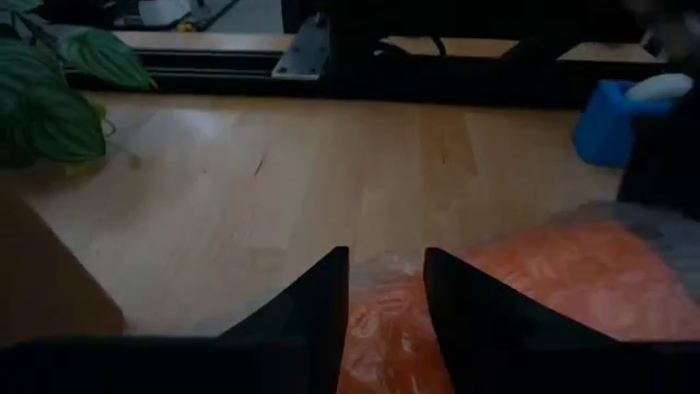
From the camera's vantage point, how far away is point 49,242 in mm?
138

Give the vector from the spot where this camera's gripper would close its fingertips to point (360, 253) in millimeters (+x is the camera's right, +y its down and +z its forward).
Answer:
(-6, 12, 97)

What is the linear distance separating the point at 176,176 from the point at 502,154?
244mm

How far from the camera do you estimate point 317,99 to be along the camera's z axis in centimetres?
33.2

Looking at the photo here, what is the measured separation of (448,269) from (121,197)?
0.23m

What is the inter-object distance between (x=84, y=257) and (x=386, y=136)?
22.0 cm

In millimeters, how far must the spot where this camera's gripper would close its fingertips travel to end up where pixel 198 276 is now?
128

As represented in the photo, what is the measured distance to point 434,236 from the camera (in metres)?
0.21

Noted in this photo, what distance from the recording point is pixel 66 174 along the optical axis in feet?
0.82

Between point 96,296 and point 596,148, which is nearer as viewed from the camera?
point 96,296

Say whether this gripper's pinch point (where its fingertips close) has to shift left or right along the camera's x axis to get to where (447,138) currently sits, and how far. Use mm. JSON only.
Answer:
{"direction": "right", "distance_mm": 68}

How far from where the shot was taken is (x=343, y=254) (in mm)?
100

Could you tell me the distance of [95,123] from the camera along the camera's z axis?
265mm

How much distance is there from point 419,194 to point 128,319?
0.599 feet

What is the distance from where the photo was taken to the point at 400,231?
0.717 ft

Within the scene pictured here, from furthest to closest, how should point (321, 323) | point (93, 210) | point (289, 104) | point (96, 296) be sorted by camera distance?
point (289, 104) > point (93, 210) > point (96, 296) > point (321, 323)

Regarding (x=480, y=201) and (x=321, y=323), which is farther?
(x=480, y=201)

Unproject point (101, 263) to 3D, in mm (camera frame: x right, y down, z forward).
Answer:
(-142, 36, 198)

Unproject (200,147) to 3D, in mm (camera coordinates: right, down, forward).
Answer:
(-119, -41, 275)

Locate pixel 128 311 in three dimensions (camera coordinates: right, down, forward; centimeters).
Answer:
(-11.4, 5.6, 17.8)

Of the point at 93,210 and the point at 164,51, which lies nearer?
the point at 93,210

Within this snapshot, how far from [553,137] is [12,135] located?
15.89 inches

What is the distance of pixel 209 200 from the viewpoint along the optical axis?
234mm

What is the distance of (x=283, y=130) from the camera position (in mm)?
294

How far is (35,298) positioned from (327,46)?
30.1cm

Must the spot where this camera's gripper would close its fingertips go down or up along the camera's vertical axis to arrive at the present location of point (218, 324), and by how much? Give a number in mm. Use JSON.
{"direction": "down", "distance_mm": 42}

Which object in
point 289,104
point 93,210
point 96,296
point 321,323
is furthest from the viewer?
point 289,104
